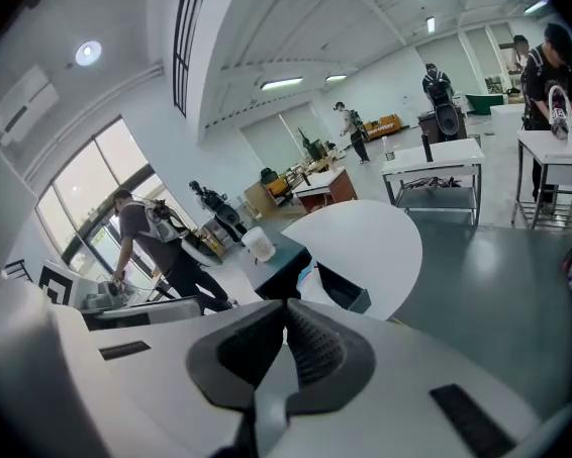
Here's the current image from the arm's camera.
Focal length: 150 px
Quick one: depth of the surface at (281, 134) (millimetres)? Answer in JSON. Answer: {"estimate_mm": 4853}
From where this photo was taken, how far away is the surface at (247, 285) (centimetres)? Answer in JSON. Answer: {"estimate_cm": 212.1}
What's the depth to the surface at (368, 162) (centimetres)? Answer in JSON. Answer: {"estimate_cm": 363.0}
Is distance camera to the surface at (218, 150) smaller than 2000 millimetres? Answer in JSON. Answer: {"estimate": false}
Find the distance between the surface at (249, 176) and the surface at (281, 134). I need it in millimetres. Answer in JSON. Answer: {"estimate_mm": 2069}
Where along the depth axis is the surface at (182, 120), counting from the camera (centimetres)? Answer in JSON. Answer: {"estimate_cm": 307.3}
